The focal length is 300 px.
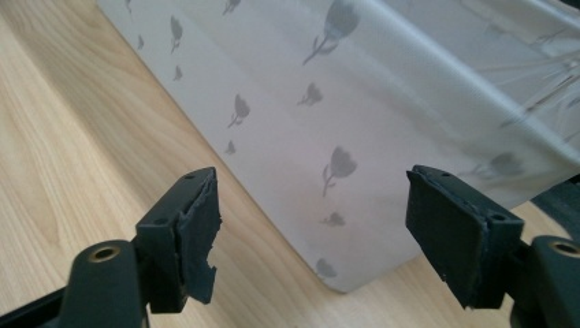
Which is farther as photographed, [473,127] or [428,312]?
[428,312]

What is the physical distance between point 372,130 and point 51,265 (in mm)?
229

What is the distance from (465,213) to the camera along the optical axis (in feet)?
0.235

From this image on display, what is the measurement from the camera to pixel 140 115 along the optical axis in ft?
0.978

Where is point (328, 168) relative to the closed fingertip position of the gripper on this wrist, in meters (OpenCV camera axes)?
(0.016, -0.003, 0.077)

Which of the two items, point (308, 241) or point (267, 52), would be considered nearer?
point (267, 52)

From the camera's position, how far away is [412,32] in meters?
0.126

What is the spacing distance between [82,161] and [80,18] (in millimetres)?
216

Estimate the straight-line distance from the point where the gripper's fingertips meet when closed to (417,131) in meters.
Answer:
0.063

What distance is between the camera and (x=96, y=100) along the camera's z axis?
29.4cm

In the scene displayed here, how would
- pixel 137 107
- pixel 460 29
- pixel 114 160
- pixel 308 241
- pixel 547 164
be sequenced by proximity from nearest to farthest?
pixel 547 164 < pixel 308 241 < pixel 114 160 < pixel 137 107 < pixel 460 29

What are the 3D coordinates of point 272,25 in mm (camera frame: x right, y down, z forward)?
(-10, -81, 172)

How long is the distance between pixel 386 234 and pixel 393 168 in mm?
48

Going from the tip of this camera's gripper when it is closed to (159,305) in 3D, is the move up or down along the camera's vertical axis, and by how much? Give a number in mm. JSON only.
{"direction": "down", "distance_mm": 27}

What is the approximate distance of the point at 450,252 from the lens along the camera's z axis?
7.8cm

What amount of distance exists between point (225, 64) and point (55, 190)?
0.543ft

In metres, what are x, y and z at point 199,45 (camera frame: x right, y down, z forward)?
(-0.073, -0.095, 0.239)

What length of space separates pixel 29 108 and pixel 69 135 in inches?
1.84

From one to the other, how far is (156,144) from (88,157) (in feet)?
0.186

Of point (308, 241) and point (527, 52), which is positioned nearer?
point (308, 241)

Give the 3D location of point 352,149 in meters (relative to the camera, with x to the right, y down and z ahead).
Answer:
(0.036, -0.008, 0.170)

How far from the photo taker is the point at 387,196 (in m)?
0.168

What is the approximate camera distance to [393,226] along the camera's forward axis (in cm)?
17.6

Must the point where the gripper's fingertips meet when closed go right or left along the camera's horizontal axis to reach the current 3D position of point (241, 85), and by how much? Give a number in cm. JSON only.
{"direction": "left", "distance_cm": 4.4}

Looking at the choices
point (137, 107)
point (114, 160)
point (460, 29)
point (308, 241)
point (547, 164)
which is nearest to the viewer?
point (547, 164)

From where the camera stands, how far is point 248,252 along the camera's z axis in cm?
25.0

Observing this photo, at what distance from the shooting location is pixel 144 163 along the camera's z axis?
269 mm
